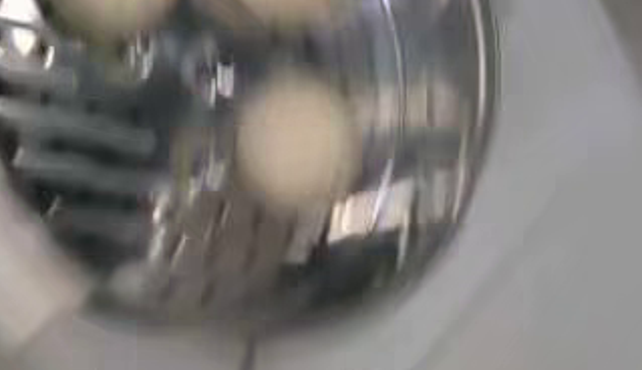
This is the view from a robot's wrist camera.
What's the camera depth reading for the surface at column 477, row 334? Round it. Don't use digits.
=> sixty-four centimetres
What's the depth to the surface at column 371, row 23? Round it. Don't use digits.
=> forty-two centimetres
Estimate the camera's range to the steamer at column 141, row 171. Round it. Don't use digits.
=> thirty-five centimetres
